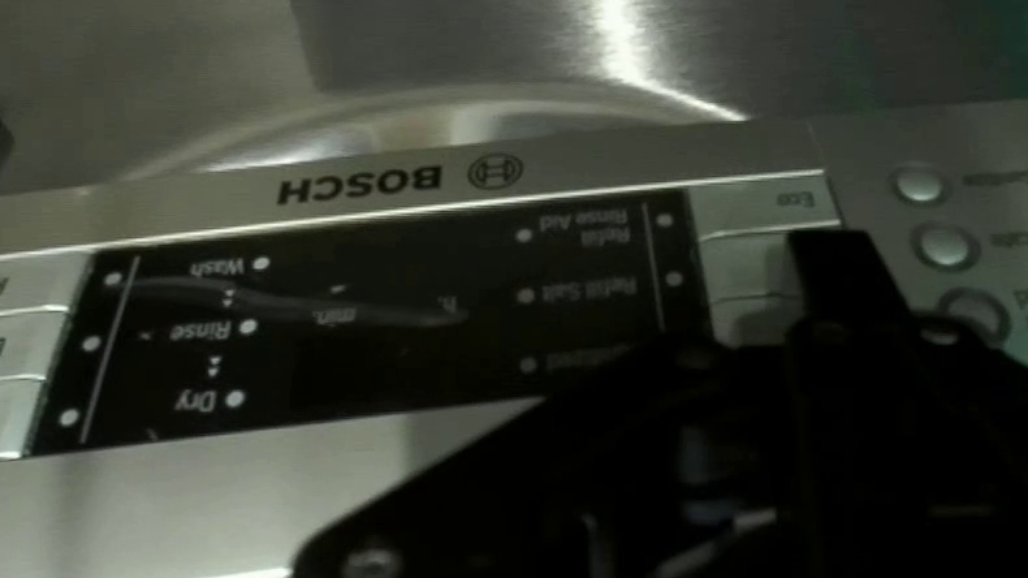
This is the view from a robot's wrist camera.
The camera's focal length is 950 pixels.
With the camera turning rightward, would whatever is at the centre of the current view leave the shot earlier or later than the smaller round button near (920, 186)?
earlier
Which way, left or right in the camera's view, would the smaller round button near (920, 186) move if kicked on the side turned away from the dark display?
left
